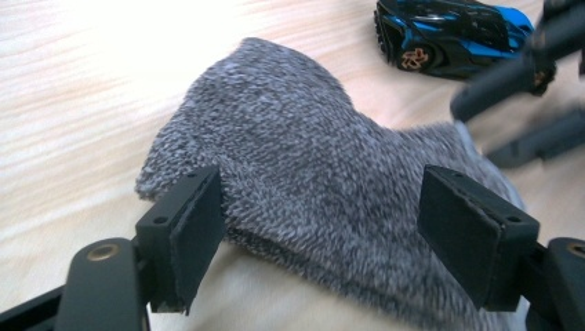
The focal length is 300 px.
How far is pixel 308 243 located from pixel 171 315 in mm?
50

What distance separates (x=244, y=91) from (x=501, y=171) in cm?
12.1

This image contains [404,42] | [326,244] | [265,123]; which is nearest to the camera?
[326,244]

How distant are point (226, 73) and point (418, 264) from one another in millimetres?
108

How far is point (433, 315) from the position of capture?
0.335ft

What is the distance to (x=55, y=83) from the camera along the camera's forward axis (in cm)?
14.8

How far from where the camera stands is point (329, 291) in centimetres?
11.3

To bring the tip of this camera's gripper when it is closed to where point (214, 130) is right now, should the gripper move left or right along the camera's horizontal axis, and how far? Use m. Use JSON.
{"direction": "left", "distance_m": 0.040}

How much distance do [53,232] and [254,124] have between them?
88 millimetres

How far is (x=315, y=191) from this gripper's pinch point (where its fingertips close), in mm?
2

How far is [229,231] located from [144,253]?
0.043m

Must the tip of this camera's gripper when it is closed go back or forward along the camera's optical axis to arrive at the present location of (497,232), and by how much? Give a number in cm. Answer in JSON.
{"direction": "back", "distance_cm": 4.8}

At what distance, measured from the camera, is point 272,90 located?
0.436ft

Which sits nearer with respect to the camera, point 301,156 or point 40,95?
point 301,156

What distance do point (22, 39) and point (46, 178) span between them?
0.089 metres

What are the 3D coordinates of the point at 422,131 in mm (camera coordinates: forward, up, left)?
(151, 17, -66)

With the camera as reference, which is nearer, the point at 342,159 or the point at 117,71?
the point at 342,159

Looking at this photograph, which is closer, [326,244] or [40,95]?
[326,244]

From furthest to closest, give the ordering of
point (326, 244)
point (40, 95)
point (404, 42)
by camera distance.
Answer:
point (404, 42), point (40, 95), point (326, 244)

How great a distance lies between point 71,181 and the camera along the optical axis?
12.6cm

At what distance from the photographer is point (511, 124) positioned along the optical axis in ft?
0.663

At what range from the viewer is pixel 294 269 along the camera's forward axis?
114 mm

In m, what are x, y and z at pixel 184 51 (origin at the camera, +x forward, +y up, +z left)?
(0.176, 0.068, 0.064)

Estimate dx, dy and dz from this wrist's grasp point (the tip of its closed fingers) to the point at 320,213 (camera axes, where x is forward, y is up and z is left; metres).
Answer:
(-0.004, -0.010, -0.001)

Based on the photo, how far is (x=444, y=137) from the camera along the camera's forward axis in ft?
0.480

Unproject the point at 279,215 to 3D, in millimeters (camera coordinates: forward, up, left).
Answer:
(102, -17, 5)

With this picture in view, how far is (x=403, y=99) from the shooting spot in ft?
0.631
